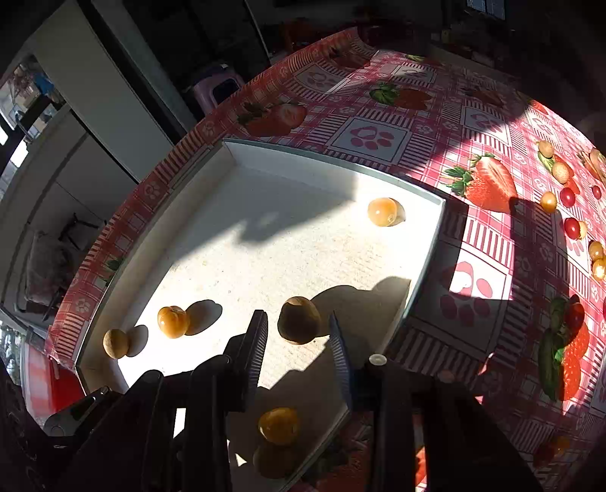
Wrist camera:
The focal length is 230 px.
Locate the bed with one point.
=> Not in frame
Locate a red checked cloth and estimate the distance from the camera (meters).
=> (489, 235), 0.138 m
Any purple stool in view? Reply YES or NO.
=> YES
